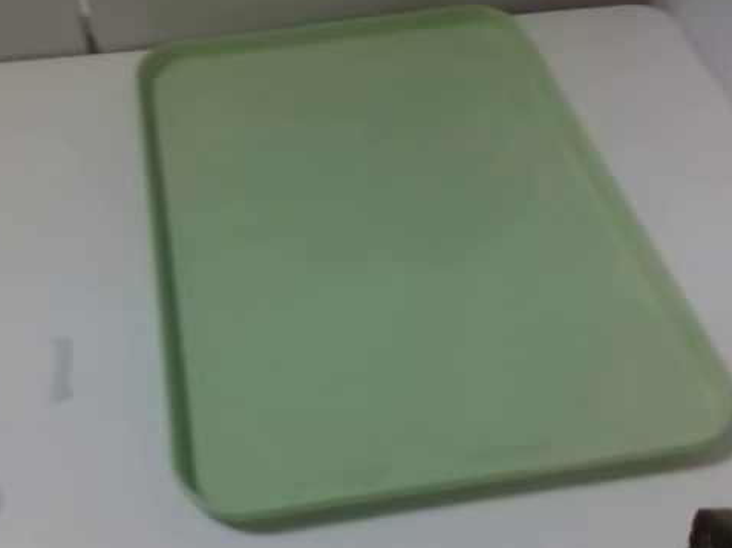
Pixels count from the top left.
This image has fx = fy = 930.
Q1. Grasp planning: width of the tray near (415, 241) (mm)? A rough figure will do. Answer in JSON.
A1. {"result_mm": 254}

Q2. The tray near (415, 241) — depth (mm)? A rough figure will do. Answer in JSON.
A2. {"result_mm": 503}

